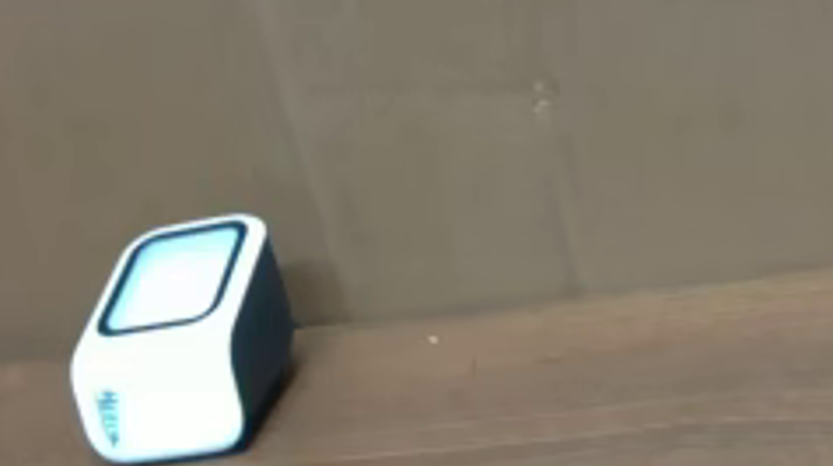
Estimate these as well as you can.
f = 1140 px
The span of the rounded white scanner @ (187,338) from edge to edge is 12 cm.
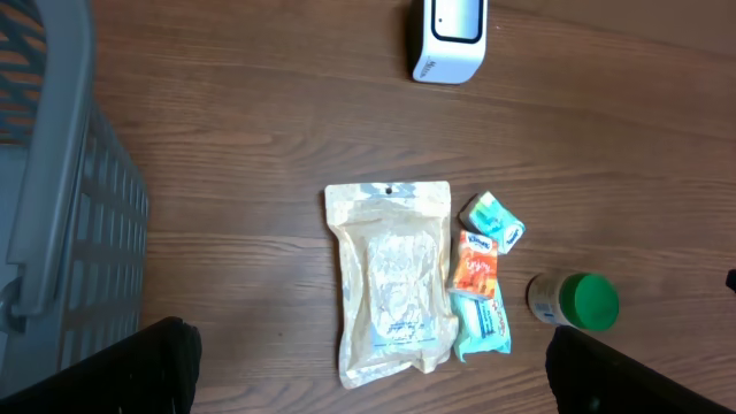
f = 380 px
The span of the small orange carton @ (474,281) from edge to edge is 5 cm.
